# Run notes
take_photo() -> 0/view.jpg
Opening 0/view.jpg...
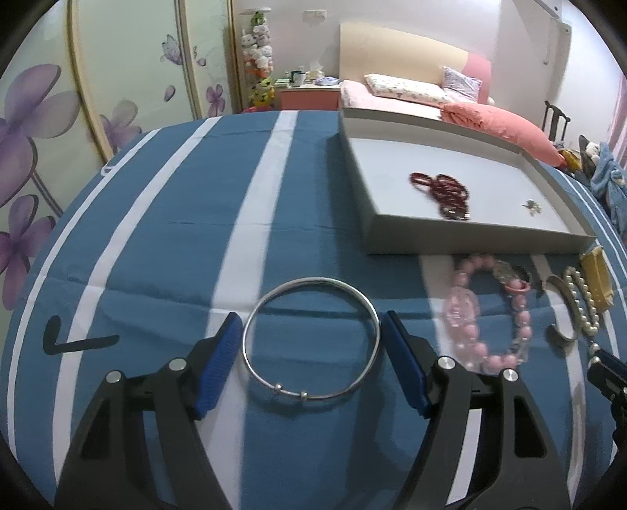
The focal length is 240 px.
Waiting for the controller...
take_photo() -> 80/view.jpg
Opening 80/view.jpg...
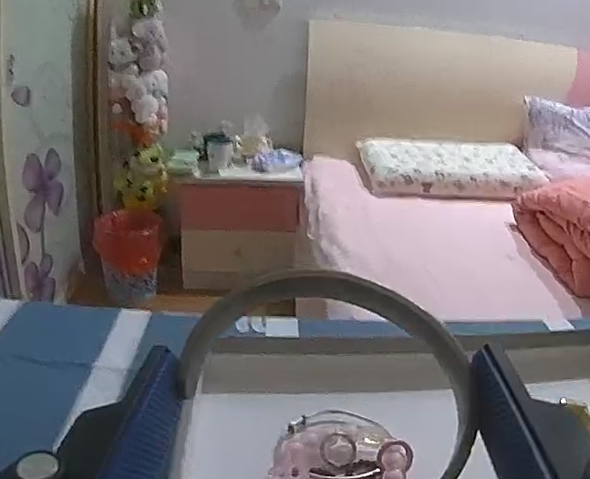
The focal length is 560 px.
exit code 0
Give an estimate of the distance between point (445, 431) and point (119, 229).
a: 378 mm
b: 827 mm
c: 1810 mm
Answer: c
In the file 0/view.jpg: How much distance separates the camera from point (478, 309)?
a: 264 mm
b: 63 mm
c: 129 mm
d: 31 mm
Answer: c
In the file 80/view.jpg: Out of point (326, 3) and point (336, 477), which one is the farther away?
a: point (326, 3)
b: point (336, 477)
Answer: a
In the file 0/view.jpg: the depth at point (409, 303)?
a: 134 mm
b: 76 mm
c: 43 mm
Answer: a
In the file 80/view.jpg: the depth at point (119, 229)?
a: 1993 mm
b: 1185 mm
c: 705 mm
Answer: a
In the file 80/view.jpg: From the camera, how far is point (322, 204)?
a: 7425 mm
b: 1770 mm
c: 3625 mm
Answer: b
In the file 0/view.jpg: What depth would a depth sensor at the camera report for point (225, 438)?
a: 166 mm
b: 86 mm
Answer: b
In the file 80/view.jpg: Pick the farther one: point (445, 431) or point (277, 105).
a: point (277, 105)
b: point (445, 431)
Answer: a
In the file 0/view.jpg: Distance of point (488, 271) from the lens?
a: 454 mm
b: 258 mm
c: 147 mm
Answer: c
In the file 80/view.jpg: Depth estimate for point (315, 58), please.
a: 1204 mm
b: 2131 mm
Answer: b
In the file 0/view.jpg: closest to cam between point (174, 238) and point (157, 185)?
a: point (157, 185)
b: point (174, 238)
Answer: b
